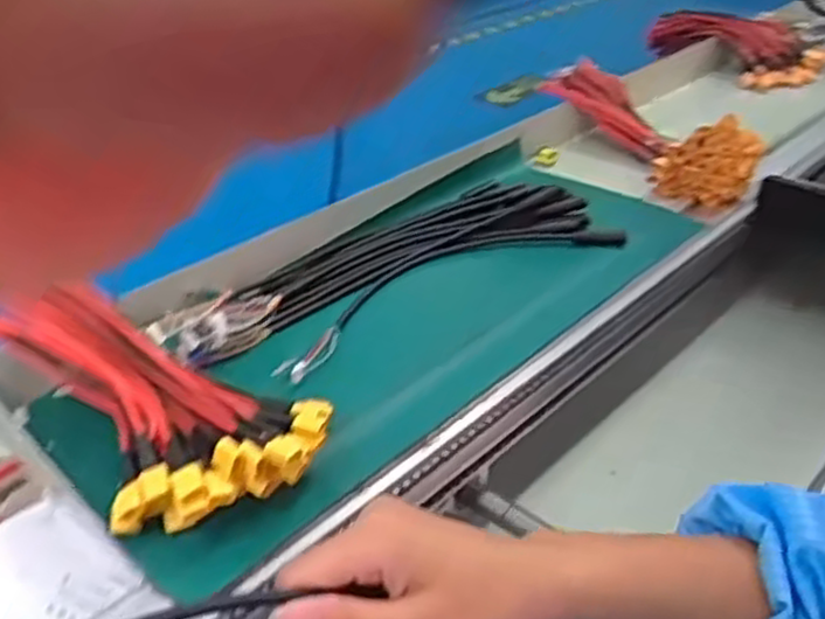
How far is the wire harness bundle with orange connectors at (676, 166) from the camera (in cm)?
96.5
